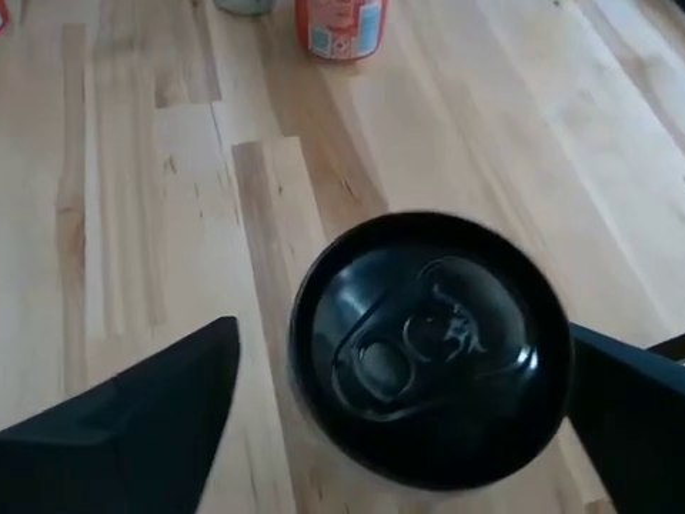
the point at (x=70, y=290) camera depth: 252mm
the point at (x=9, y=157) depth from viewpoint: 290mm
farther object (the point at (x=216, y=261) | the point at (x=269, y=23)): the point at (x=269, y=23)
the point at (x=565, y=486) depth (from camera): 218mm
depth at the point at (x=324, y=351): 87mm
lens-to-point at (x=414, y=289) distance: 92mm
